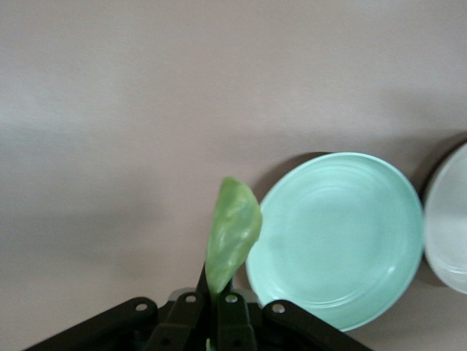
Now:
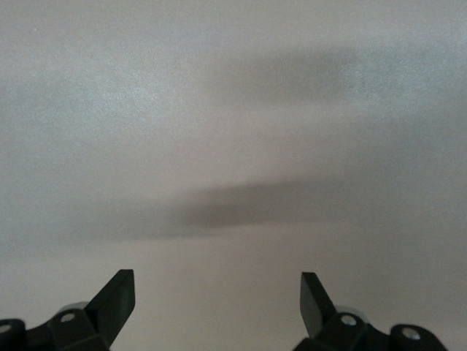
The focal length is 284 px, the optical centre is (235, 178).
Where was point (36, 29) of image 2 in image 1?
out of view
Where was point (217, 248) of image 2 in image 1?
out of view
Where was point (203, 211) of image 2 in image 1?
out of view
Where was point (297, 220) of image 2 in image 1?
[4, 182]
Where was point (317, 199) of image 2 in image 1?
[22, 164]
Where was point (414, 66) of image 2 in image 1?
[91, 58]
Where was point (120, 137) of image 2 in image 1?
out of view
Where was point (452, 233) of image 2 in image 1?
[149, 201]
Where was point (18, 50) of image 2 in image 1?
out of view
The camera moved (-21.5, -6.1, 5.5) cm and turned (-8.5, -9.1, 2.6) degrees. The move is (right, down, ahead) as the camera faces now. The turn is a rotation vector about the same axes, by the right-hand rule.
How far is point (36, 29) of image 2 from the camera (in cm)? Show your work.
In image 1: out of view, so can't triangulate
Estimated depth ≈ 18.5 cm
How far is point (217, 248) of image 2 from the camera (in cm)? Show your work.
In image 1: out of view, so can't triangulate
Estimated depth ≈ 23.2 cm
